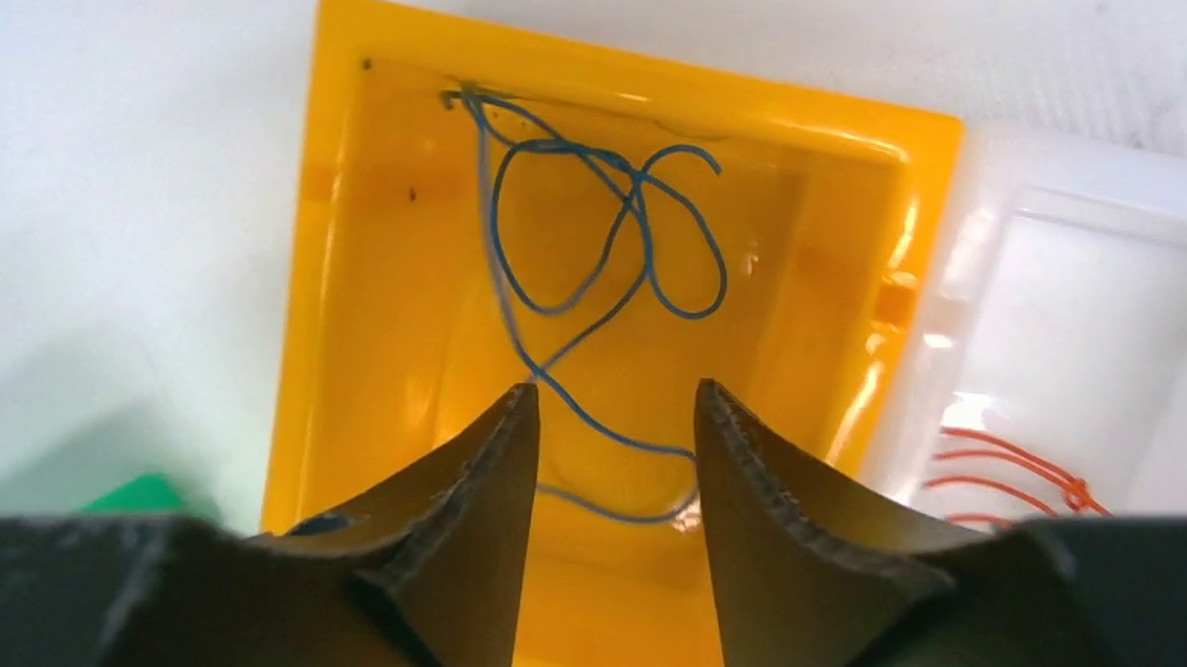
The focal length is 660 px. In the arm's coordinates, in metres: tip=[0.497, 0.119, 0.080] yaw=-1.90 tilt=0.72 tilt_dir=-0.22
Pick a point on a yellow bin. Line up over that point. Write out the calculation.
Yellow bin: at (618, 96)
Where the gripper would land: (629, 336)
Gap right in the image ≈ 0.005 m
Gap up in the image ≈ 0.060 m
Image right, in the arm's axes = (cos(yaw), sin(yaw)) = (cos(-1.90), sin(-1.90)) = (-0.323, -0.946)
Image up, in the arm's axes = (-sin(yaw), cos(yaw)) = (0.946, -0.323)
Move = gap right × image right + gap up × image up = 0.005 × (-0.323, -0.946) + 0.060 × (0.946, -0.323) = (0.055, -0.024) m
Goal = tip + move = (0.497, 0.119) + (0.055, -0.024) = (0.552, 0.095) m
Length of the move = √(0.055² + (-0.024)²) = 0.060 m
Lined up already (within 0.02 m)? 0.060 ≥ 0.02, so no
